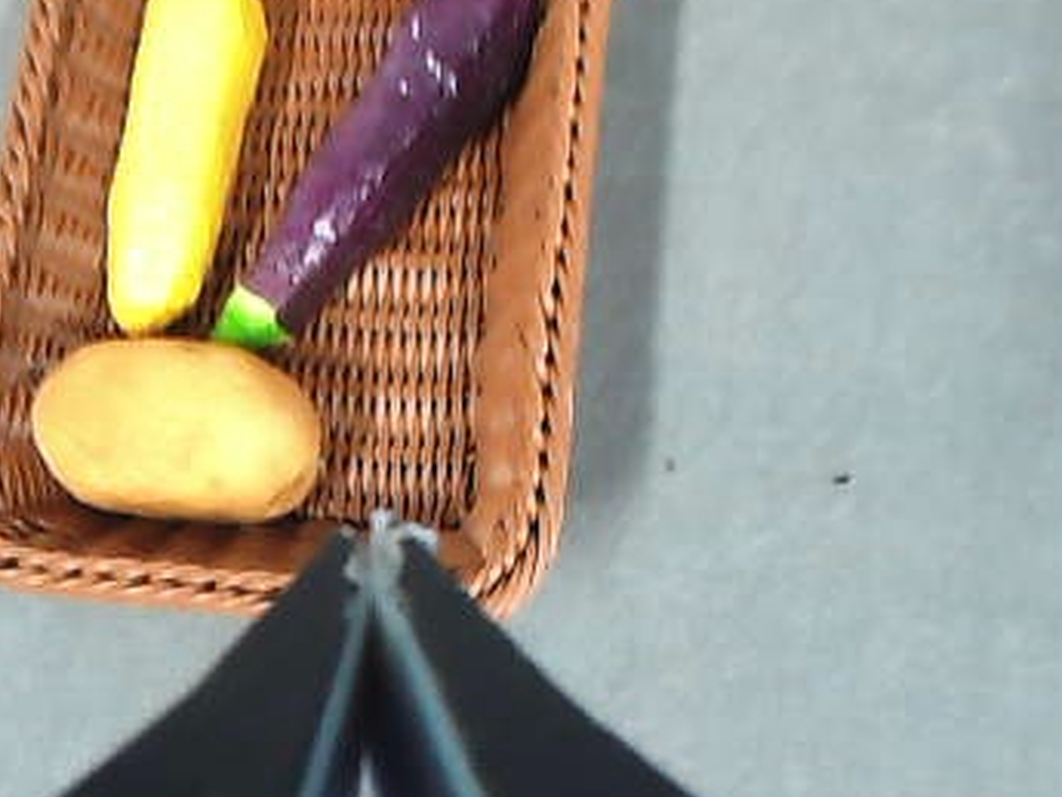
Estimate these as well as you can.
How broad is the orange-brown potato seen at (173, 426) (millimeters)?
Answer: ~54 mm.
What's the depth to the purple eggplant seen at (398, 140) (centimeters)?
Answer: ~44.8 cm.
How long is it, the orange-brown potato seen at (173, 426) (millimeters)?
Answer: ~88 mm.
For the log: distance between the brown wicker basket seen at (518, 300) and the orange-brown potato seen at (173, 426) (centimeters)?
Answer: ~11.2 cm.
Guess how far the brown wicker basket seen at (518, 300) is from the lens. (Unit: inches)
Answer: ~16.8 in.
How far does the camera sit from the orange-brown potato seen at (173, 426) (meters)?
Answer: ~0.407 m.
